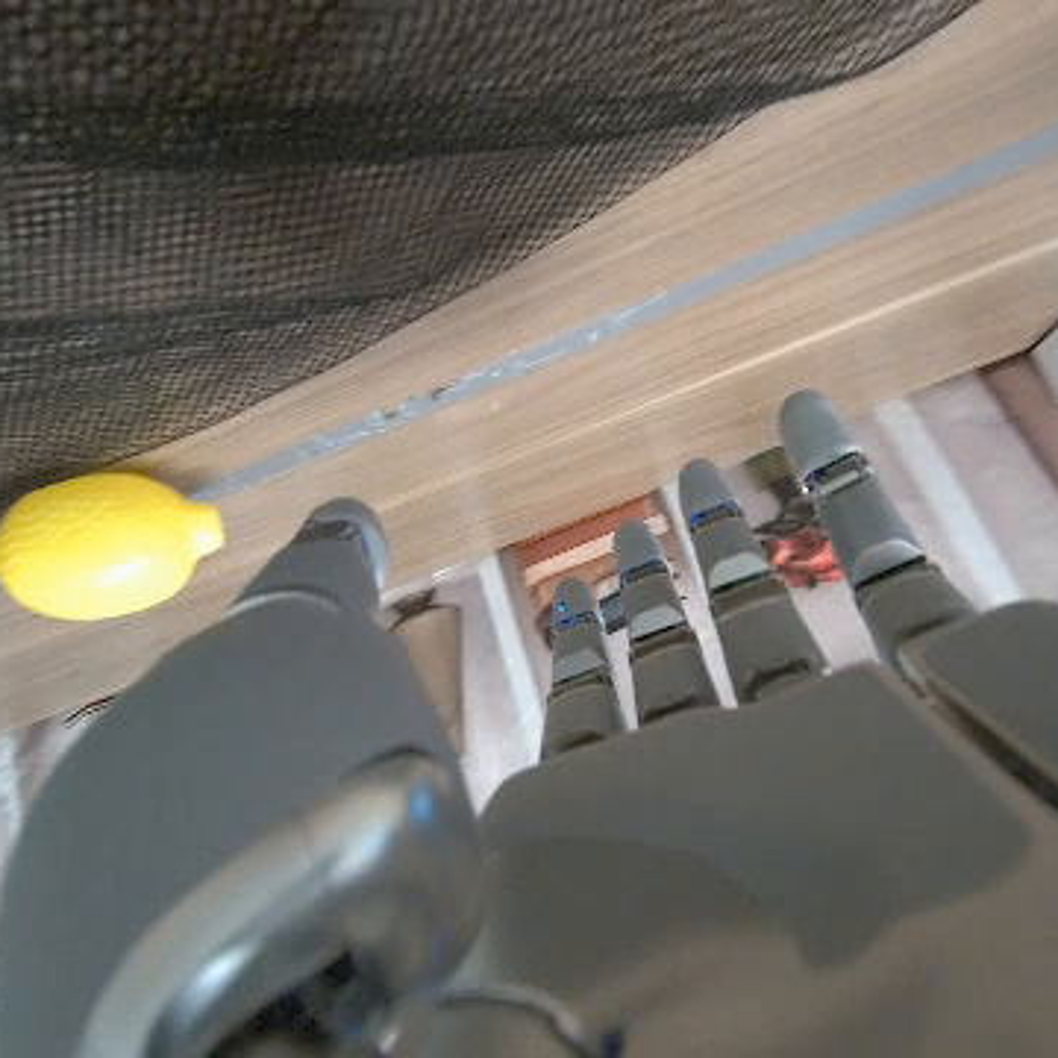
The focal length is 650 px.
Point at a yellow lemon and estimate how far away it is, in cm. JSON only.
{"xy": [95, 548], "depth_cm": 26.8}
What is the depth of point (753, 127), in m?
0.222
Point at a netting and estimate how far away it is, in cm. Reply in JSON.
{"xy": [160, 192], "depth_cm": 17.4}
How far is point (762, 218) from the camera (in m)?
0.268
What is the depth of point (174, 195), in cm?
17.6
